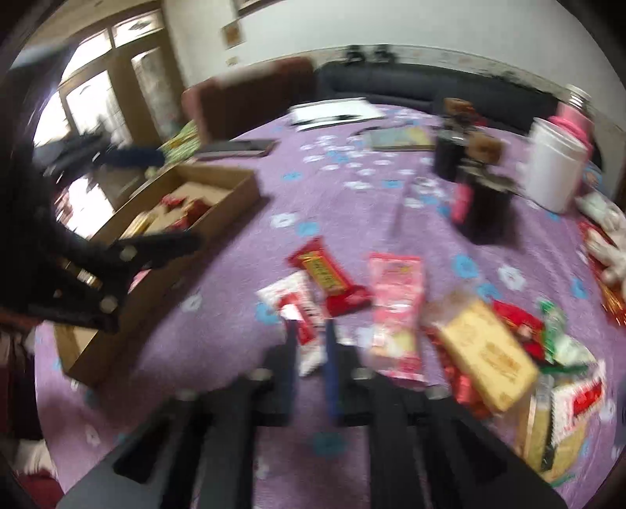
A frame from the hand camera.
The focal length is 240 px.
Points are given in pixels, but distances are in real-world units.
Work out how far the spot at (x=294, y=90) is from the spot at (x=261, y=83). 11.3 inches
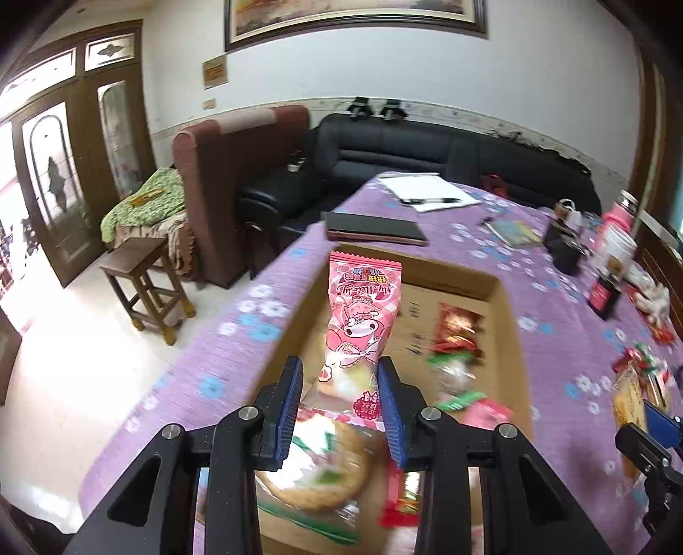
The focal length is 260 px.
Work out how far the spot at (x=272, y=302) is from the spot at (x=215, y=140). 42.5 inches
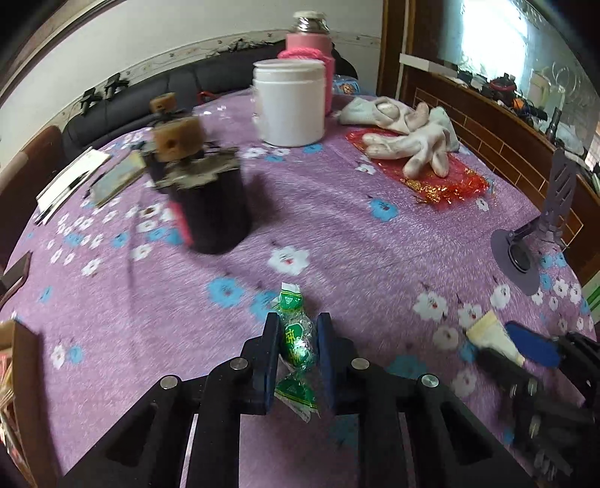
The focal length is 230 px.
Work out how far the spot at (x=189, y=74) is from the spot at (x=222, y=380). 53.2 inches
